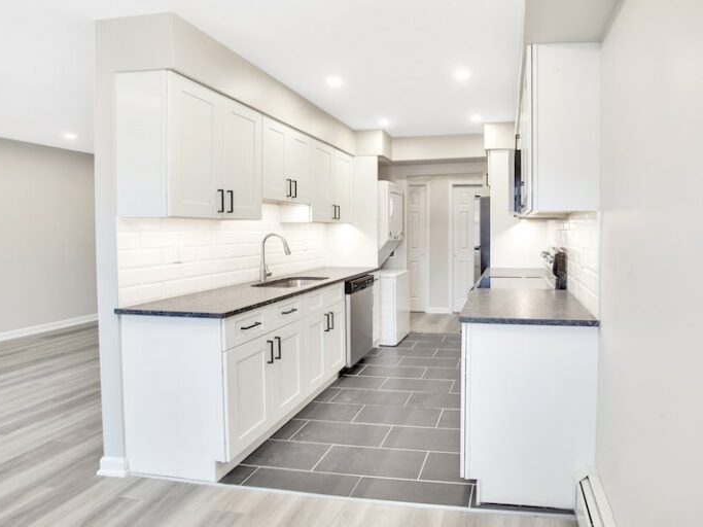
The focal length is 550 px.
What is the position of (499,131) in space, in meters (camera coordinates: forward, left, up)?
(5.78, -1.56, 1.39)

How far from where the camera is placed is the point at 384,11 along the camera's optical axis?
286cm

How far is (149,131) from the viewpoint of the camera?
9.43 feet

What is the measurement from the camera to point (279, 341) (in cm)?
338

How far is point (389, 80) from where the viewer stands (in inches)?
164

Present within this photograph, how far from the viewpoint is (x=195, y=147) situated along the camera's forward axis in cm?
308

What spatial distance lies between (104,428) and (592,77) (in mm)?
2948

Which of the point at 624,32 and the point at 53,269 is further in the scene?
the point at 53,269

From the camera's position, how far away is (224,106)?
11.1 ft

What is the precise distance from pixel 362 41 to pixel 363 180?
2869mm

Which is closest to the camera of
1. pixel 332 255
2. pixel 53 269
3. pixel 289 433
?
pixel 289 433

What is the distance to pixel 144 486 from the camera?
2.80m

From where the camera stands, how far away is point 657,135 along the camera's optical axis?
57.3 inches

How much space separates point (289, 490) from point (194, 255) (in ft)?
5.34

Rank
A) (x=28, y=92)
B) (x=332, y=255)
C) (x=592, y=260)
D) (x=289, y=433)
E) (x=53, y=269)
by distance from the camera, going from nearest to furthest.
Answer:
(x=592, y=260) < (x=289, y=433) < (x=28, y=92) < (x=332, y=255) < (x=53, y=269)

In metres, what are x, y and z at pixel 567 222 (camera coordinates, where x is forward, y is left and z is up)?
(3.64, -1.44, 0.27)

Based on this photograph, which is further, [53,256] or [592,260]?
[53,256]

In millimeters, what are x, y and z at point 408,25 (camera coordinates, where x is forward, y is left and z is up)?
(3053, -314, 1319)

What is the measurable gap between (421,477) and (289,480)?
677mm

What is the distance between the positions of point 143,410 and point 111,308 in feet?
1.81

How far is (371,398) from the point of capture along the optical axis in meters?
4.21

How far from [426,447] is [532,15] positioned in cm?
234

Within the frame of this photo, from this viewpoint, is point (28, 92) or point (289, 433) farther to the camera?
point (28, 92)
